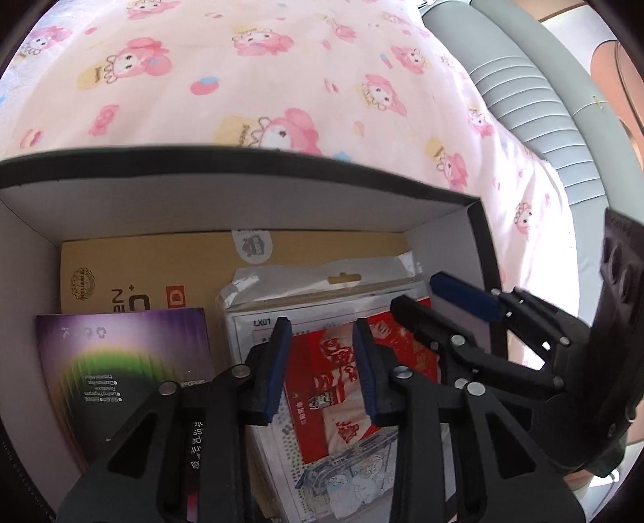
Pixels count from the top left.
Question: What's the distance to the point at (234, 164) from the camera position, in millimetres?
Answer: 78 mm from the camera.

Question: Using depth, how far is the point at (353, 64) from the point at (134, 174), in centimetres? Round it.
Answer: Roughly 35 cm.

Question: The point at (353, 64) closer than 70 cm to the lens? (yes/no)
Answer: yes

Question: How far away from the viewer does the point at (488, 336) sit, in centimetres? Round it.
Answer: Maybe 16 cm.

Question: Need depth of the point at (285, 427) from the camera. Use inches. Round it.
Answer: Maybe 5 in.

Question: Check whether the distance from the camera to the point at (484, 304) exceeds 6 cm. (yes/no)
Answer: yes

